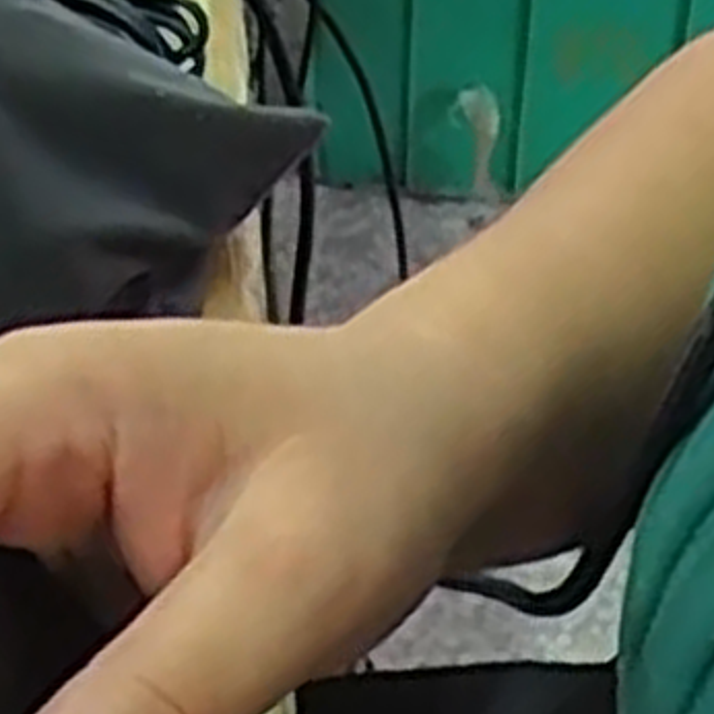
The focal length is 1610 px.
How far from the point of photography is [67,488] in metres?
0.237

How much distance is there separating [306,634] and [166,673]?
2.0 centimetres

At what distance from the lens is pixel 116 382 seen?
9.42 inches

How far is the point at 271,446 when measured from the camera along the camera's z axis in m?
0.243

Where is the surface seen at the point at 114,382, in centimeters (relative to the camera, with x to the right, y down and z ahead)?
(-3.6, 0.4, 23.9)

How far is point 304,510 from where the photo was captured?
0.238 metres

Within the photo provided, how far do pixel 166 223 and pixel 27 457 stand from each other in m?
0.207

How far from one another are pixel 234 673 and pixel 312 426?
0.129 ft

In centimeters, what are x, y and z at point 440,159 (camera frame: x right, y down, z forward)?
(8.5, -19.9, 162.3)

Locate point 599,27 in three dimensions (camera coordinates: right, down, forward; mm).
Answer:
(229, -309, 1507)

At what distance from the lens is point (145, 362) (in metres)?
0.244

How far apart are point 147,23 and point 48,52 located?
0.065 metres

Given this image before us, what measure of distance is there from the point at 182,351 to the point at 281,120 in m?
0.201

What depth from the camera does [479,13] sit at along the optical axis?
149.8 cm

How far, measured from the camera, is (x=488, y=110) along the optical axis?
1556 mm

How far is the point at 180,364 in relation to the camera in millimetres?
246

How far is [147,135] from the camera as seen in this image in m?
0.430

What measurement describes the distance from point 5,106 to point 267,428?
0.208 metres
